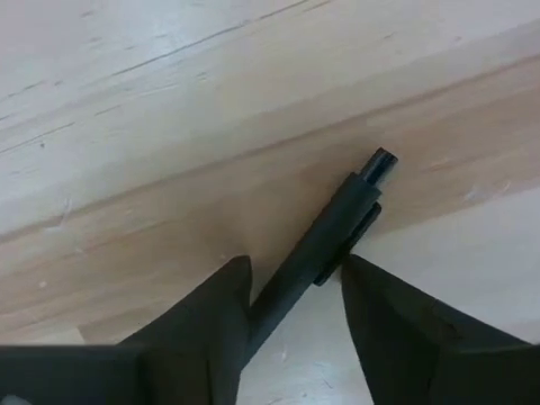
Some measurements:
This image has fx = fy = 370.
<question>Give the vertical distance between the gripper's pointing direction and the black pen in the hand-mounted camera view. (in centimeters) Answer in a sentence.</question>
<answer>In the end effector's frame, the black pen's up/down displacement from the approach line is 1.4 cm up.</answer>
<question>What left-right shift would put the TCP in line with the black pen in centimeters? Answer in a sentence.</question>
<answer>The lateral move that lines the hand up with the black pen is 0.9 cm to the right.</answer>
